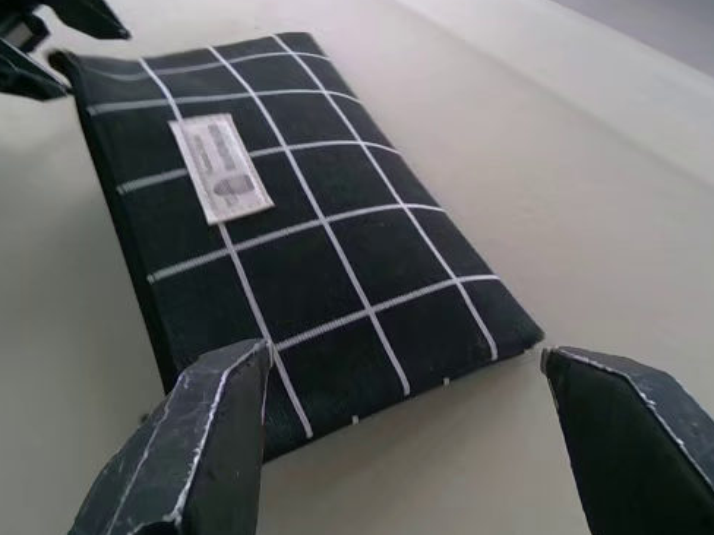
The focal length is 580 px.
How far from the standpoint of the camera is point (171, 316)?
19.4 centimetres

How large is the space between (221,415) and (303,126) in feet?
0.708

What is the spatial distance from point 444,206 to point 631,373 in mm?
188

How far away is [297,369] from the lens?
187 millimetres

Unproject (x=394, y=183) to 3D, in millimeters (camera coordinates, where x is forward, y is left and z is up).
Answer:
(256, -17, 37)

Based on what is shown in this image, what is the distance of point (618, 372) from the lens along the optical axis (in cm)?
7.8

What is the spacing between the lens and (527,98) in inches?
12.22

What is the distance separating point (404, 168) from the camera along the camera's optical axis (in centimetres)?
26.7

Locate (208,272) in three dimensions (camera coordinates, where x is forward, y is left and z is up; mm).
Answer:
(207, 53, -2)

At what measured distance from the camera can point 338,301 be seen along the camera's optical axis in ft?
0.676

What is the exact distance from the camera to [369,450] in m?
0.194

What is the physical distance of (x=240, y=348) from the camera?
0.295ft

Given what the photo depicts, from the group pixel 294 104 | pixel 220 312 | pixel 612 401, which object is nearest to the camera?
pixel 612 401

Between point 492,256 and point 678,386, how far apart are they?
16.7 cm

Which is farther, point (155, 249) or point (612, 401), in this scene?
point (155, 249)

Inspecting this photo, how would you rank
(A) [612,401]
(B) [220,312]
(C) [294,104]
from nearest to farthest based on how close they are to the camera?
1. (A) [612,401]
2. (B) [220,312]
3. (C) [294,104]

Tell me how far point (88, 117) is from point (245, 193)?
7.6cm

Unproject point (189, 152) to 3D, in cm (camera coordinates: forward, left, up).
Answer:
(24.3, 6.9, 4.8)

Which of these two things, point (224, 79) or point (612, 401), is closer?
point (612, 401)

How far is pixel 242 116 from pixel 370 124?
0.206 feet

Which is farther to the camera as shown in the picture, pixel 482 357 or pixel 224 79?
pixel 224 79

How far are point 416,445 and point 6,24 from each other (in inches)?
10.65

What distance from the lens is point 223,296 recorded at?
0.201 meters
